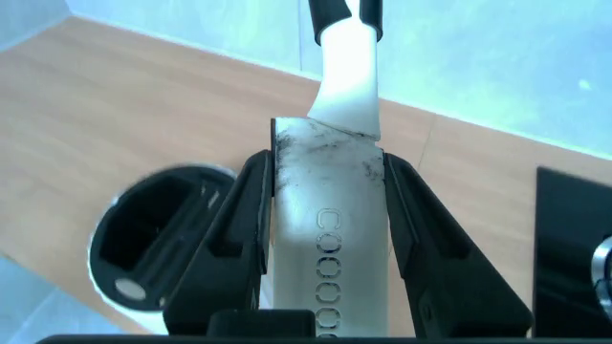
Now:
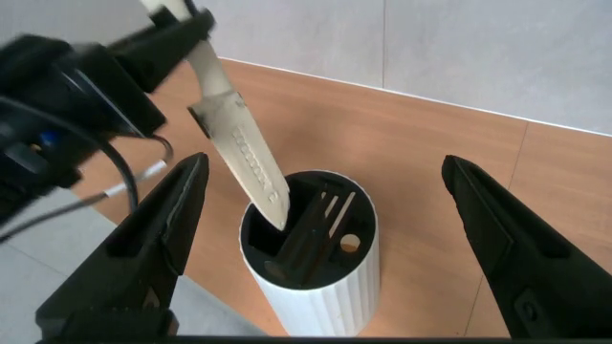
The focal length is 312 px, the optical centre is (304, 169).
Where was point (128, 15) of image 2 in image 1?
out of view
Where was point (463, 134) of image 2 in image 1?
hidden
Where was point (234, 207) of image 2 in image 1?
hidden
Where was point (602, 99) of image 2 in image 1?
[497, 96]
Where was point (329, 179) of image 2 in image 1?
[209, 174]
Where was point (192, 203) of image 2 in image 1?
on the gripper
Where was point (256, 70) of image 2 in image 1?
[166, 44]
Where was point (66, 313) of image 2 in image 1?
on the gripper
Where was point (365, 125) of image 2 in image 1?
[280, 112]
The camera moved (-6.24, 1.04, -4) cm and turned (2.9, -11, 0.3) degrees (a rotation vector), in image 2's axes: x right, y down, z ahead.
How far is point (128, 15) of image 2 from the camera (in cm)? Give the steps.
Same point in image 1: out of view, so can't triangulate
Estimated depth ≈ 96.6 cm
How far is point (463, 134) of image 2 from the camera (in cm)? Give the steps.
Same point in image 1: hidden, so can't triangulate
Estimated depth ≈ 63.4 cm
